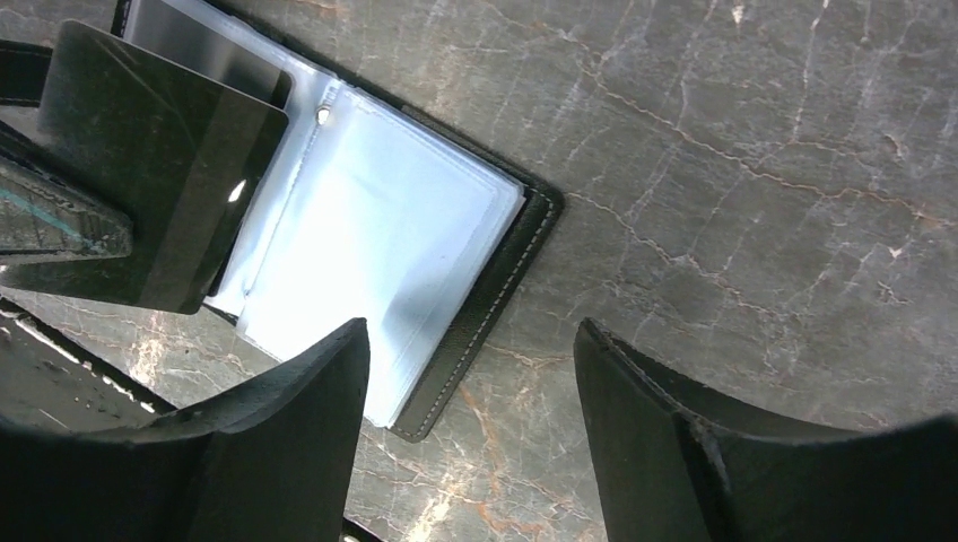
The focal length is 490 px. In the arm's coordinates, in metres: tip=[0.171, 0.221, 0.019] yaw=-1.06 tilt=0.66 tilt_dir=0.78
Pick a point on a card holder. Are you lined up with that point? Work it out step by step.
Card holder: pixel (371, 164)
Spot straight below the gripper: (478, 315)
Gap right in the picture ≈ -0.034 m
Gap up in the picture ≈ 0.049 m
Picture right, in the arm's axes = (cos(yaw), sin(yaw)) = (cos(-1.06), sin(-1.06)) = (0.489, -0.872)
Picture up, in the arm's axes = (-sin(yaw), cos(yaw)) = (0.872, 0.489)
Move = gap right × picture right + gap up × picture up = -0.034 × (0.489, -0.872) + 0.049 × (0.872, 0.489) = (0.026, 0.054) m
Target = tip + move = (0.171, 0.221) + (0.026, 0.054) = (0.197, 0.275) m
Distance to move = √(0.026² + 0.054²) = 0.060 m
Lined up (within 0.02 m)? 0.060 ≥ 0.02, so no
